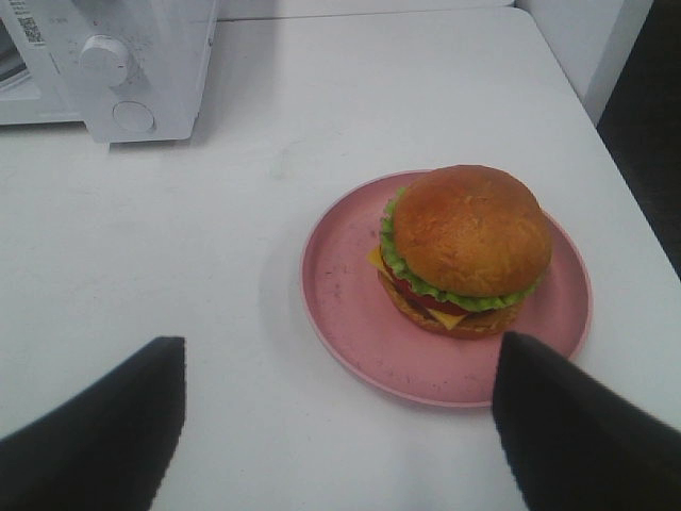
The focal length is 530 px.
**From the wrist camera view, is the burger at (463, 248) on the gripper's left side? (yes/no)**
no

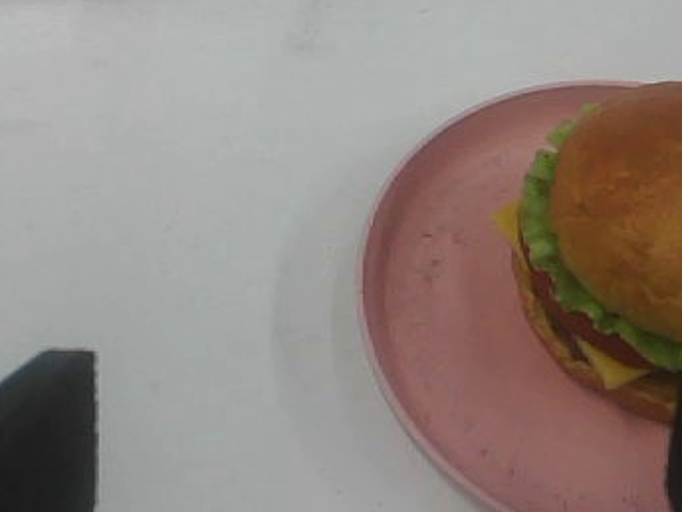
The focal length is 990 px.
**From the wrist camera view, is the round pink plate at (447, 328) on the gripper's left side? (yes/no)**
no

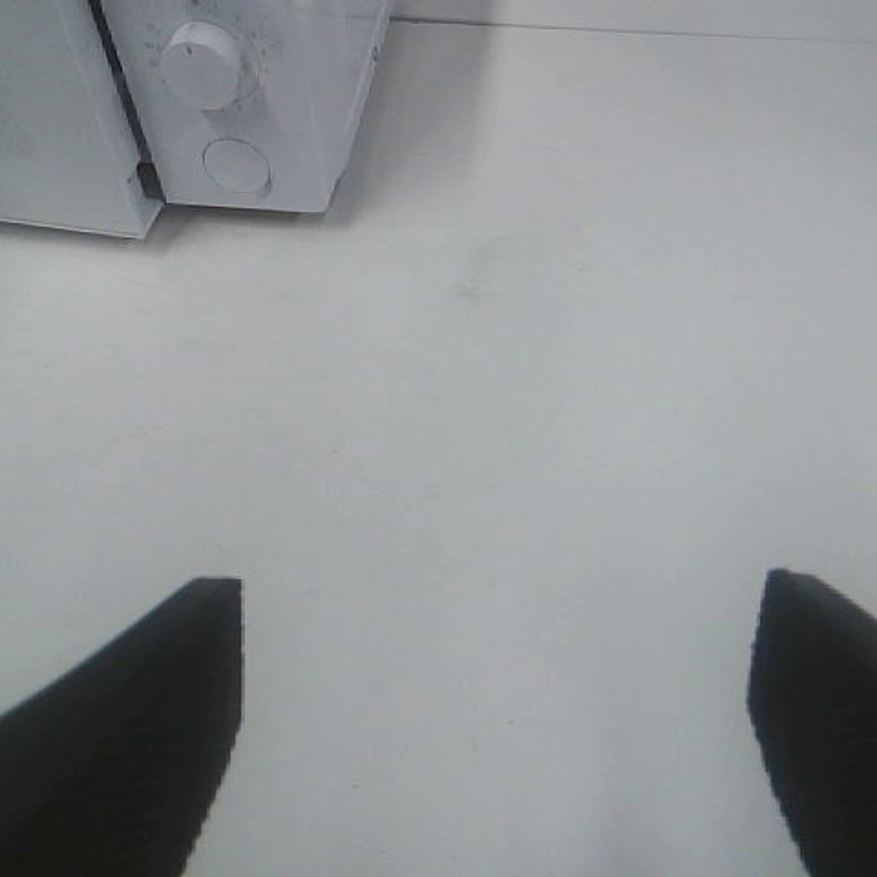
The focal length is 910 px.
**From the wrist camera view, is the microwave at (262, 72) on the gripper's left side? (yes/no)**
yes

